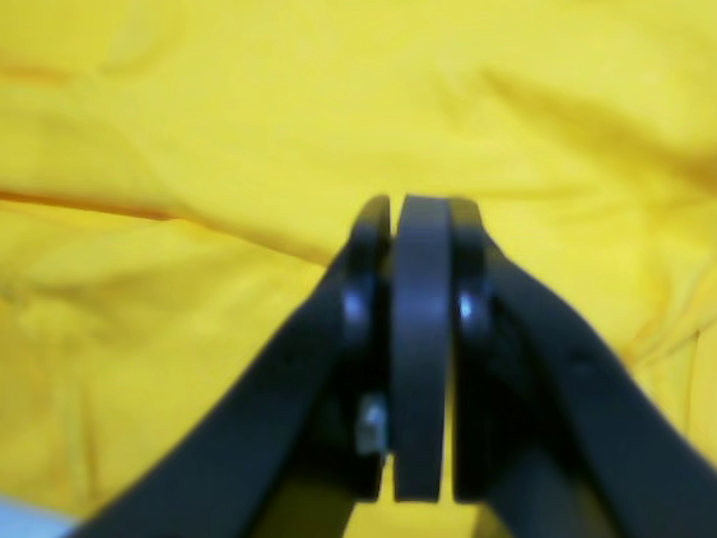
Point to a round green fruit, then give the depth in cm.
no round green fruit in view
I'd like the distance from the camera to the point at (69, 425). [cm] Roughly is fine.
27 cm
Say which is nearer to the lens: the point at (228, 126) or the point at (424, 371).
the point at (424, 371)
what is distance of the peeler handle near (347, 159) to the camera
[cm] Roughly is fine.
not in frame
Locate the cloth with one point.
(251, 78)
